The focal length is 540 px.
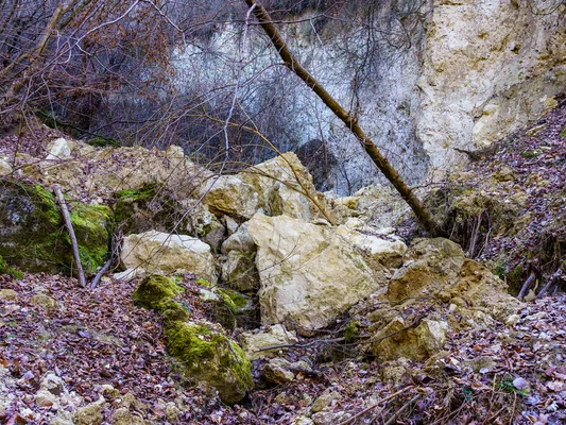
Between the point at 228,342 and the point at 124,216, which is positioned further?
the point at 124,216

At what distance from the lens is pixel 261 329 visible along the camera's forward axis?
5117 mm

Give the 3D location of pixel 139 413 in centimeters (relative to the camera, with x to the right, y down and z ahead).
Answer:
(-79, 110, 298)

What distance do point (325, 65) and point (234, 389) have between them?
10290mm

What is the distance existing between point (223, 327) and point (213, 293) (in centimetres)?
38

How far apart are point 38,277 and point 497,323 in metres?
3.84

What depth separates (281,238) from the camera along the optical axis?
5728 millimetres

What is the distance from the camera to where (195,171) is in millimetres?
5053

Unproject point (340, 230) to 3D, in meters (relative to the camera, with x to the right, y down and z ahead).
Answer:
(0.73, 0.22, 6.88)

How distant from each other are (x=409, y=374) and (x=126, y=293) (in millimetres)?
2516

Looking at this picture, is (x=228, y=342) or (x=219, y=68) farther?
(x=219, y=68)

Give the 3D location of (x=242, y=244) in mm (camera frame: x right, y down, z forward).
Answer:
(-469, 377, 6306)

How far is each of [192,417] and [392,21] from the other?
35.0ft

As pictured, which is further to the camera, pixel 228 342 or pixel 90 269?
pixel 90 269

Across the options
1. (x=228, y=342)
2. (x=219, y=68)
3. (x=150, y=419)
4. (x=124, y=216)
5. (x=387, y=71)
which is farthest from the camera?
(x=387, y=71)

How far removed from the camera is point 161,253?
5.36 metres

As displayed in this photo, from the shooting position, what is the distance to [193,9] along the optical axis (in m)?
8.78

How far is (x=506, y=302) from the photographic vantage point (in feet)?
13.6

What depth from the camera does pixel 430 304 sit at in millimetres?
4297

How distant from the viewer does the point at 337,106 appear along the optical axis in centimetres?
590

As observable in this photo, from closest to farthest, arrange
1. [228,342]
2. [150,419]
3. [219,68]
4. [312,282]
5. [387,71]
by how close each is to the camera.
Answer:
[150,419] → [228,342] → [312,282] → [219,68] → [387,71]

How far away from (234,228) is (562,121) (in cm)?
511

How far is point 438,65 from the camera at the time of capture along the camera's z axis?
10.6 metres
